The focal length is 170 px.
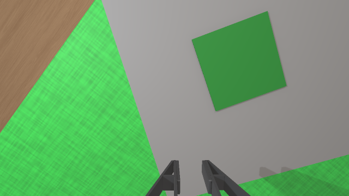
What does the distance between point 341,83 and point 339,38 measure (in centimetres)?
5.8

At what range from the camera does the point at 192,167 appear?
0.239 meters

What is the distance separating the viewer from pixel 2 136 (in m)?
0.226

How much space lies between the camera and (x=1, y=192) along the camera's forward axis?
0.786ft

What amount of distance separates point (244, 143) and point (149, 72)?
0.160m

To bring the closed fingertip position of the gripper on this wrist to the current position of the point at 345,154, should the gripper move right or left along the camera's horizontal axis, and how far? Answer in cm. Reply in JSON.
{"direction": "right", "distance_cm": 22.9}

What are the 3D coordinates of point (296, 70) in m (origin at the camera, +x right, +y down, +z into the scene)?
(0.157, -0.035, 0.220)

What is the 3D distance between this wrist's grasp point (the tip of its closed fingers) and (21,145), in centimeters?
23.9

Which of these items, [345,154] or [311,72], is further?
[345,154]

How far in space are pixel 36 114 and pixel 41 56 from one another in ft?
3.317

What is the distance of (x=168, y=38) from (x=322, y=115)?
9.03 inches

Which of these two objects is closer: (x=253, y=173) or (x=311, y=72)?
(x=311, y=72)

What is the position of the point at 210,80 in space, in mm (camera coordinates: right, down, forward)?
(45, -23, 217)

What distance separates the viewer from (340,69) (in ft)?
0.723

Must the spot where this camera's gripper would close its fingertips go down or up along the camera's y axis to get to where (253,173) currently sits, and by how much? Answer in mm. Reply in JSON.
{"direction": "down", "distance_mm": 57}

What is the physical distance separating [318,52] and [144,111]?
0.234m

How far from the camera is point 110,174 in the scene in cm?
23.8

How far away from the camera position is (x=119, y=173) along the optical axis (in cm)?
23.8

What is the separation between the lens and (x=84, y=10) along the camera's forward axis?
95.9cm

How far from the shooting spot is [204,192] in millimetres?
246

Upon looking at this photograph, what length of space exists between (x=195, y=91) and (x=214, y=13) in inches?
3.82

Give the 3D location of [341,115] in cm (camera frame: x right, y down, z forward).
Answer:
(22.7, 2.4, 23.1)

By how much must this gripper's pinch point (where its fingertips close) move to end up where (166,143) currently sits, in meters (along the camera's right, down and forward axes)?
(-0.023, 0.011, 0.103)

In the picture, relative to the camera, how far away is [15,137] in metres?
0.227
